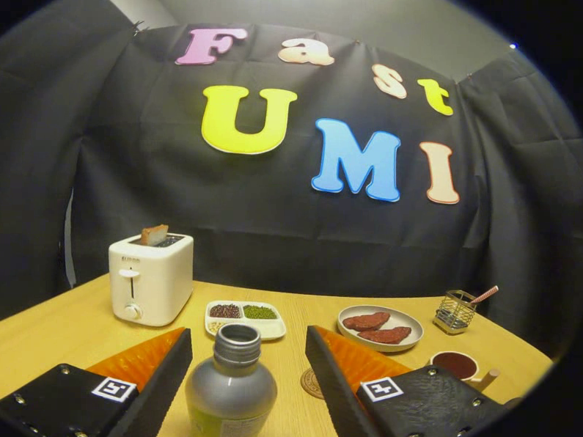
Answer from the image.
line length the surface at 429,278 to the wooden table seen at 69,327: 109.9 cm
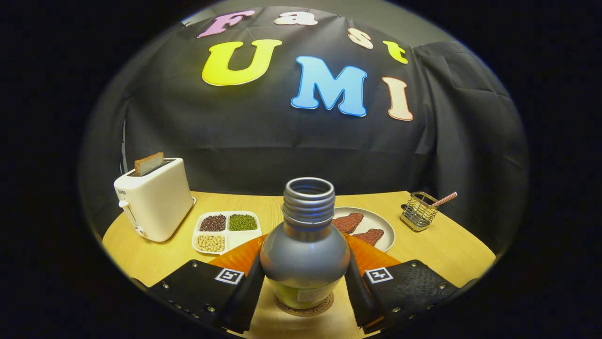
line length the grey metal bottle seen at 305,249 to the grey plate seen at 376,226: 32.6 cm
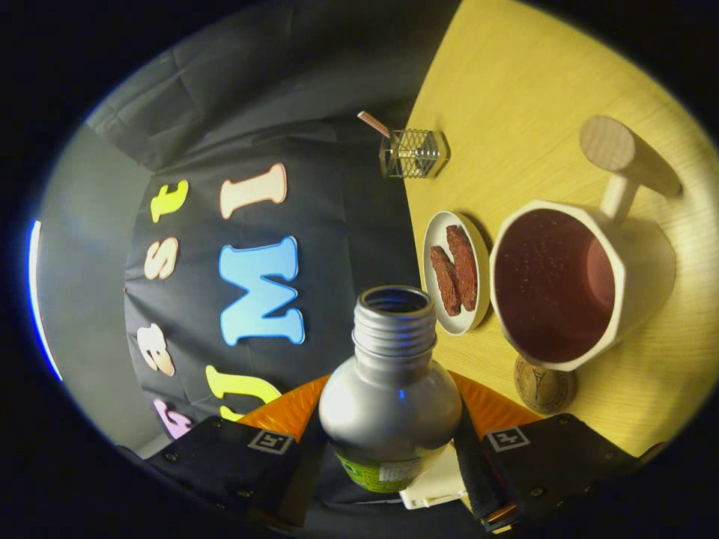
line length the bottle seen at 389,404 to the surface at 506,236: 9.6 cm
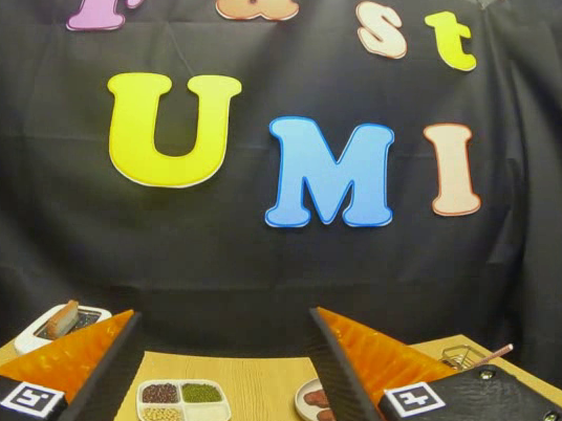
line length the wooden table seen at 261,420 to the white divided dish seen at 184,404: 13.4 cm
